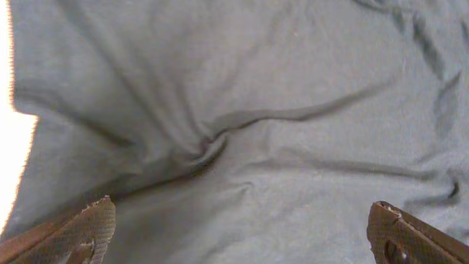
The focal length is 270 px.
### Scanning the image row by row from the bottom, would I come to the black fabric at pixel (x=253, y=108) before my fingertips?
No.

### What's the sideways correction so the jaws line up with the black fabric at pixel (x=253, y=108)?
Right by 0.5 in.

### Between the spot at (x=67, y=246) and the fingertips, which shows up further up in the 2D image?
The fingertips.

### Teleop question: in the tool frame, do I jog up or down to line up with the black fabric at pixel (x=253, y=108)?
Down.

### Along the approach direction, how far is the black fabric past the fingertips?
7.7 in.

